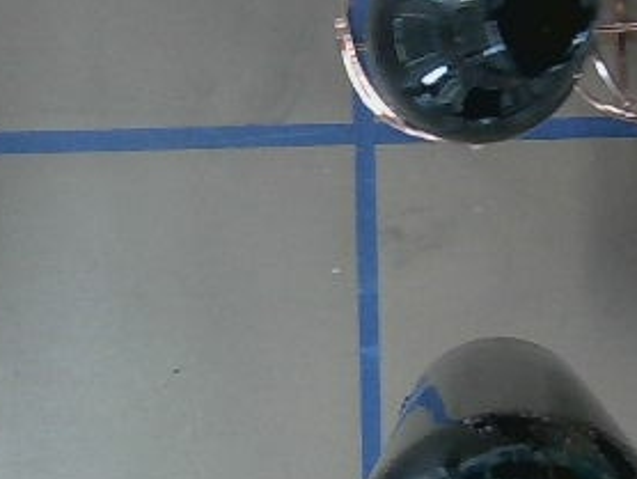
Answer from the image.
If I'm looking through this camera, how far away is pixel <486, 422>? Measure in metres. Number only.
0.208
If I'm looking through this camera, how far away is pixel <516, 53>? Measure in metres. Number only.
0.245
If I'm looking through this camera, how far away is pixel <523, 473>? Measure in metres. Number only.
0.190
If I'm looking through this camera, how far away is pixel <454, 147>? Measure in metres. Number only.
0.501
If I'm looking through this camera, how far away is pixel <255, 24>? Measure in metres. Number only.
0.498
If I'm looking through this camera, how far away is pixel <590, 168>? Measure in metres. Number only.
0.500
